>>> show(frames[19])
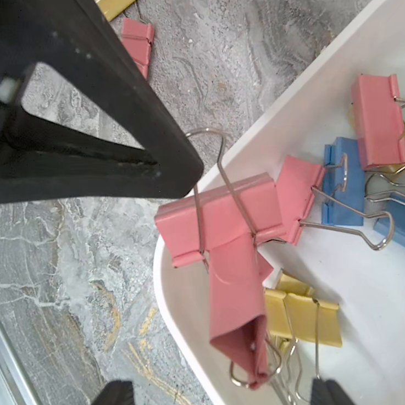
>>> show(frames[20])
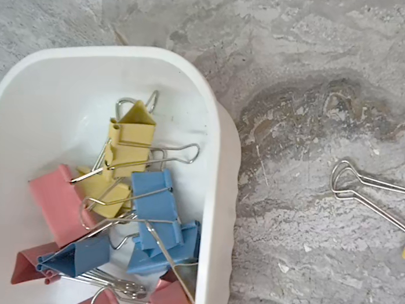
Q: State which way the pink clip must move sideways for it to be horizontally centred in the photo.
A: Right
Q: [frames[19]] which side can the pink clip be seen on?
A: Right
